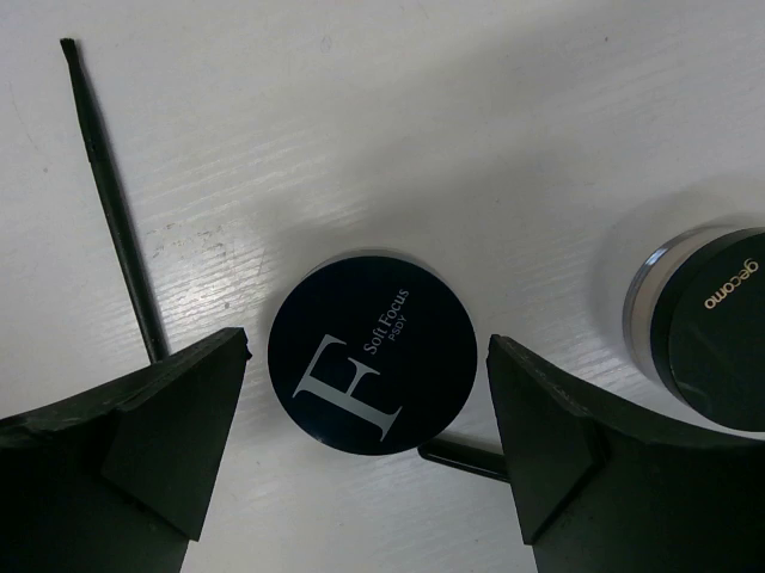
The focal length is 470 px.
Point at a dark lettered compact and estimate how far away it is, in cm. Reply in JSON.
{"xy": [373, 352], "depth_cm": 14.0}
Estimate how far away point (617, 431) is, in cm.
7.2
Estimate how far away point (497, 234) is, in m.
0.159
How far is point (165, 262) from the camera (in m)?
0.163
